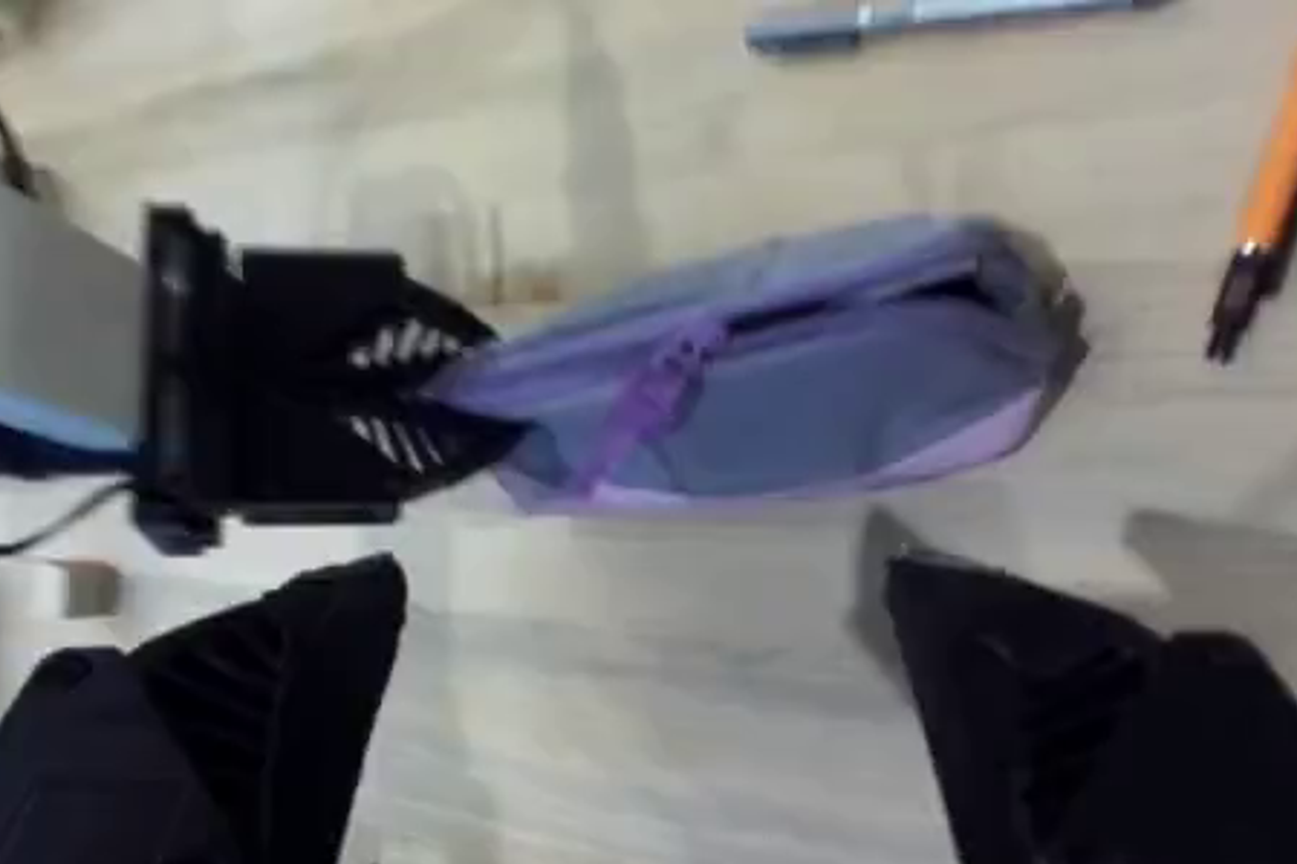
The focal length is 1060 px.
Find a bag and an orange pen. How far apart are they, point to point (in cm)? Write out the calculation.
Bag: at (839, 362), depth ≈ 29.5 cm
Orange pen: at (1295, 160), depth ≈ 29.9 cm
Offset across the image ≈ 14.3 cm
Depth offset = 29.9 - 29.5 = 0.4 cm
Total distance = sqrt(offset across the image^2 + depth offset^2) = sqrt(14.3^2 + 0.4^2) = 14.3 cm
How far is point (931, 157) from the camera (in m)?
0.364
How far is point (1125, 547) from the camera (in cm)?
33.1
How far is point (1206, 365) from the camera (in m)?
0.319
